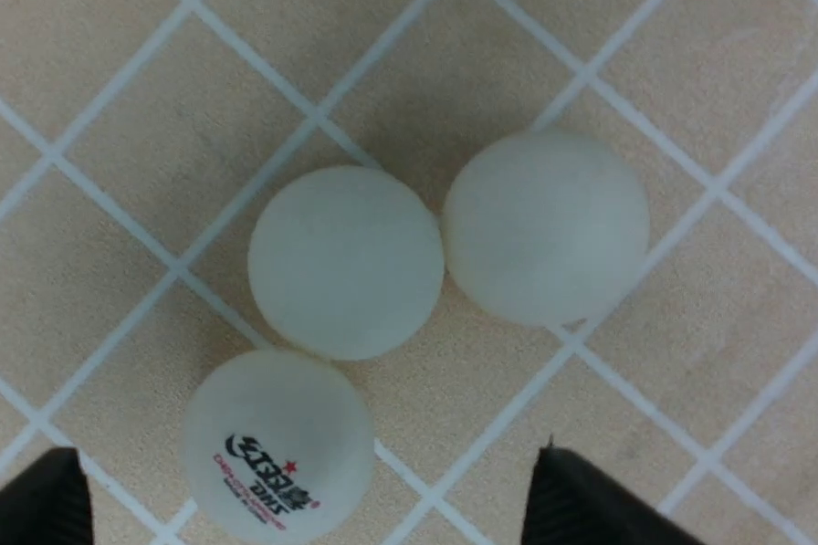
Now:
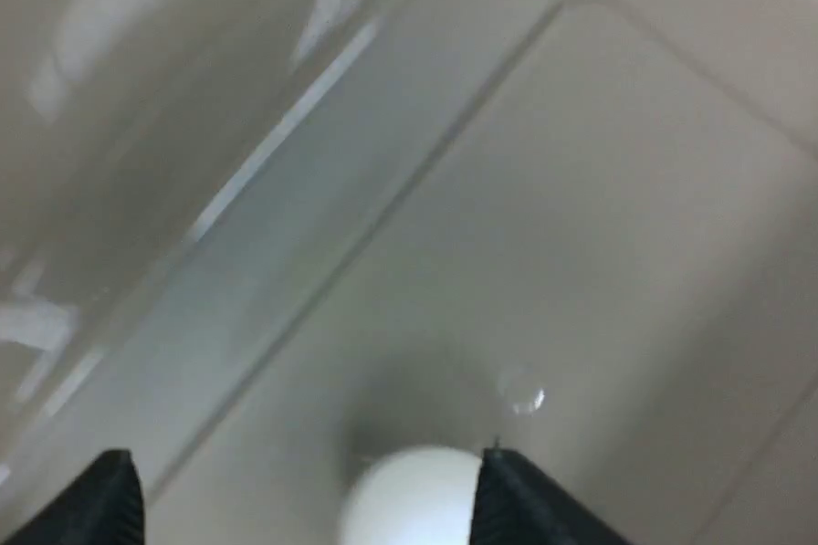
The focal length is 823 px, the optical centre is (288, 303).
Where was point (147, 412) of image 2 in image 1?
out of view
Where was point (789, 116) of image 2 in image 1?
out of view
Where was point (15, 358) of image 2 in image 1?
out of view
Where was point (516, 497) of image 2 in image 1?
on the gripper
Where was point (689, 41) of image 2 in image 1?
out of view
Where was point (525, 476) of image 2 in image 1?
on the gripper
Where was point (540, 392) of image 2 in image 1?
out of view
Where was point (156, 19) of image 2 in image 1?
out of view
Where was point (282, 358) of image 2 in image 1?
out of view
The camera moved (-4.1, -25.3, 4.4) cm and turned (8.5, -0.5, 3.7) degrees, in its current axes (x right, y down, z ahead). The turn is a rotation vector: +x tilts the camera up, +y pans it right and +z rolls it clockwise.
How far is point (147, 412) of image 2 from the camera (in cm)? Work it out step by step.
In image 1: out of view, so can't triangulate
Estimated depth ≈ 18.5 cm
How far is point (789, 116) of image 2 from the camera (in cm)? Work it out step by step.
In image 1: out of view, so can't triangulate
Estimated depth ≈ 18.9 cm
